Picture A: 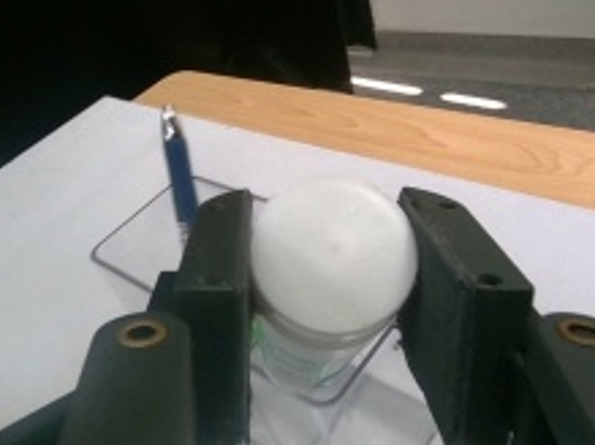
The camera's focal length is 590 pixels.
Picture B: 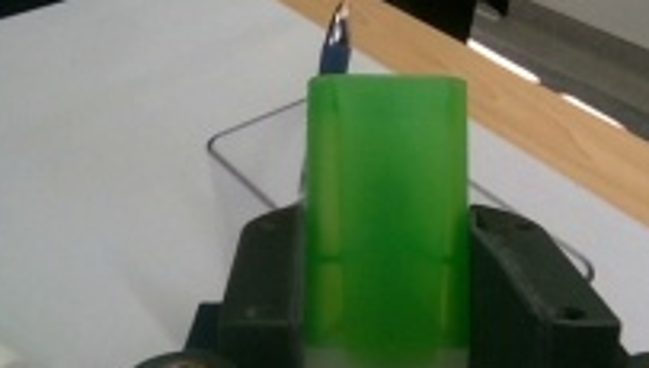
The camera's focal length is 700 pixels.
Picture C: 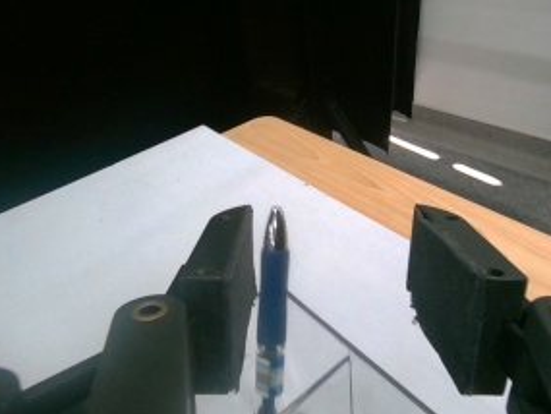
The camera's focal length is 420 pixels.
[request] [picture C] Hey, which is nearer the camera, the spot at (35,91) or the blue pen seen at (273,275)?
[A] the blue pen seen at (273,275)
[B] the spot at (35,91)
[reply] A
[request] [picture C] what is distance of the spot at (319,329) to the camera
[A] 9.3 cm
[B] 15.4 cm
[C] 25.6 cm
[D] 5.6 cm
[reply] B
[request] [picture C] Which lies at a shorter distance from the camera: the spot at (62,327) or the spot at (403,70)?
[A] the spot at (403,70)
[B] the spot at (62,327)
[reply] B
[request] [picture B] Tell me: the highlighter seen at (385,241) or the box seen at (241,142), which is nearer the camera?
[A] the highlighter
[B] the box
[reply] A
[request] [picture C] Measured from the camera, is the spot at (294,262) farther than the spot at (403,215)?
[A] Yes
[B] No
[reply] B
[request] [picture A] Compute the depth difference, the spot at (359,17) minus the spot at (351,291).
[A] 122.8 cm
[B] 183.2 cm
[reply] B
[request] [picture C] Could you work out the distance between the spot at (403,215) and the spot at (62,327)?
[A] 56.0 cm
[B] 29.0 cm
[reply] B
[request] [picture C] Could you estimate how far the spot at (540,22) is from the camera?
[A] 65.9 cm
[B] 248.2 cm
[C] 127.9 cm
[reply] C
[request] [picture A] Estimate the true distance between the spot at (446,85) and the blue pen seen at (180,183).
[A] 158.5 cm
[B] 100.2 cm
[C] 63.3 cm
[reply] A
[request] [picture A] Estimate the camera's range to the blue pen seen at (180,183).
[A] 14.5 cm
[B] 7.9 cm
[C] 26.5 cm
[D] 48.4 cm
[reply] C
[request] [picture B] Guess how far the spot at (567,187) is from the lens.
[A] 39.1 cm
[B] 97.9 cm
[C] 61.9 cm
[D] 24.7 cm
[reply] A
